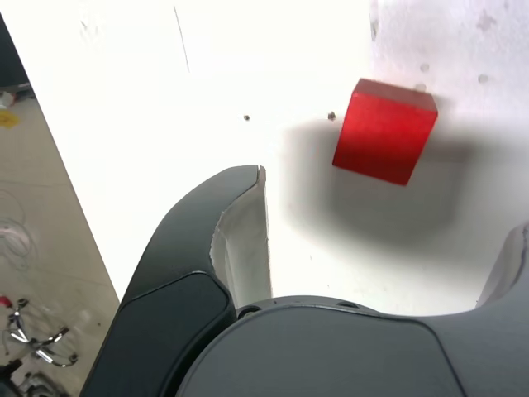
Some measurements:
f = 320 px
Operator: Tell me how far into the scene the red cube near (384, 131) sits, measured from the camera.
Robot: Approximately 158 millimetres.
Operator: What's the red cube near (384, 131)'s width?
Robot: 40 millimetres or so.
